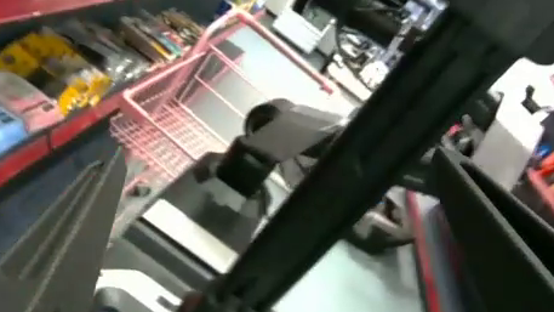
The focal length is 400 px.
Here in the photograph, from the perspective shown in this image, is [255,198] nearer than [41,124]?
Yes

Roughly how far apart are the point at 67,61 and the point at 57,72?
56 mm

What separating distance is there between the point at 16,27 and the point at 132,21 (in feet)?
1.736

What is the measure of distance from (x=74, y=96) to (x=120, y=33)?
1.568 feet

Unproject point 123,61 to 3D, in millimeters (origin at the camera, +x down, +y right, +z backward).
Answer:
(-294, -482, -1221)

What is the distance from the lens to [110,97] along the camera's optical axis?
1182mm

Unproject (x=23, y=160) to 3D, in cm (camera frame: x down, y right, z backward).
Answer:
(1.1, -57.7, -85.9)

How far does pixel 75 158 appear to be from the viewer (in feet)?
4.781

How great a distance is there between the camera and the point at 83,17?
4.019 feet

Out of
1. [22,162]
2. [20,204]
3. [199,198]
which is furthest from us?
[20,204]

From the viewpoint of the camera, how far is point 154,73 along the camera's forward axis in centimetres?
146.3

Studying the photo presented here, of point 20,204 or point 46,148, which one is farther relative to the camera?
point 20,204

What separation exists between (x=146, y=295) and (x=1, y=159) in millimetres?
588

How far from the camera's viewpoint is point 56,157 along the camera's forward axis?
1.391 meters

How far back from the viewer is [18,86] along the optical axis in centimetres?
90.0

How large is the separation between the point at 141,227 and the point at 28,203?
3.161 ft

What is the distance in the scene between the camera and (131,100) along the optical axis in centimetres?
85.7

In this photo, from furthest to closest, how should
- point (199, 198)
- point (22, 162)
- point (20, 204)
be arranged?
point (20, 204)
point (22, 162)
point (199, 198)

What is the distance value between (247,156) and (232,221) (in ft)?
0.340

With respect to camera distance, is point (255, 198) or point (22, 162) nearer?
point (255, 198)

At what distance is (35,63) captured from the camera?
98.9 cm

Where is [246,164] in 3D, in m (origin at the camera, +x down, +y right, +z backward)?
(0.015, -0.049, -0.621)

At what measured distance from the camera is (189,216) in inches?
21.39
